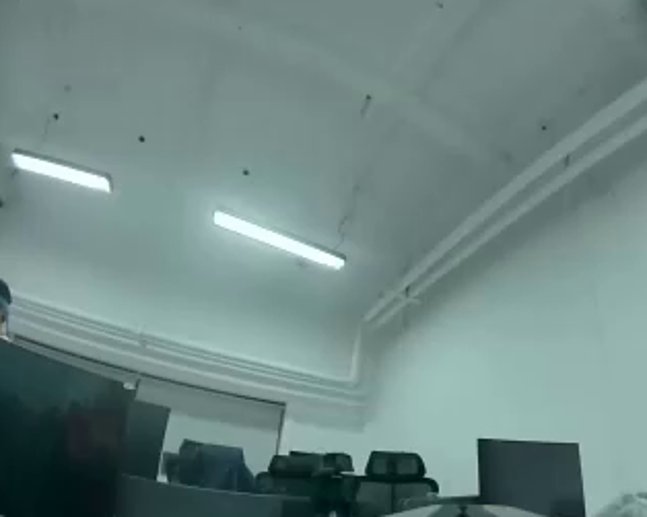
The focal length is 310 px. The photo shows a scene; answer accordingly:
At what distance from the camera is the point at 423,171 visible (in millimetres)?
2662

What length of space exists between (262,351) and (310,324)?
69.2 cm

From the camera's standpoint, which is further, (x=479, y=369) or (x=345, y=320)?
(x=345, y=320)

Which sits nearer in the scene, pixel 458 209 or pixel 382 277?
pixel 458 209

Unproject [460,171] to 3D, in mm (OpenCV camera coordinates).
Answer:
(1096, -787, 2528)

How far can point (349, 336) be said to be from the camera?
415.0 cm

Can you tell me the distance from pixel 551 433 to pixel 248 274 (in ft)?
12.640

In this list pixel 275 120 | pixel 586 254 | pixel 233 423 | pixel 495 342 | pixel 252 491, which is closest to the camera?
pixel 586 254

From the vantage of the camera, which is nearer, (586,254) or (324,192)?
(586,254)

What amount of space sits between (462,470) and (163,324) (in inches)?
139.86

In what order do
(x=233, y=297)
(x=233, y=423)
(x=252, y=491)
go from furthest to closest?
(x=233, y=297), (x=233, y=423), (x=252, y=491)

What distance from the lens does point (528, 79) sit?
1.781m

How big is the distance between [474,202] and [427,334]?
138.3 cm

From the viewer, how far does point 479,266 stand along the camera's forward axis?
2.576 metres

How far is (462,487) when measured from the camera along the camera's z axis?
65.32 inches

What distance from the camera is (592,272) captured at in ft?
4.621

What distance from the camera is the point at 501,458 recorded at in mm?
796

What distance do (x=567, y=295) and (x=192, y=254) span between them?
422.7 centimetres

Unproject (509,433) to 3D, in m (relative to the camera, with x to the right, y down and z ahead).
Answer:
(1.126, 1.098, 1.500)

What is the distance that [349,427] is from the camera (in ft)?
11.831

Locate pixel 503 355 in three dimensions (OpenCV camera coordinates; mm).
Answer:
(1234, 650, 1846)

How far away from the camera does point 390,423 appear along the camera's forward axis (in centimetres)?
298.1

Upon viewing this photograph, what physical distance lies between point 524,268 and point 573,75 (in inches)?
57.03
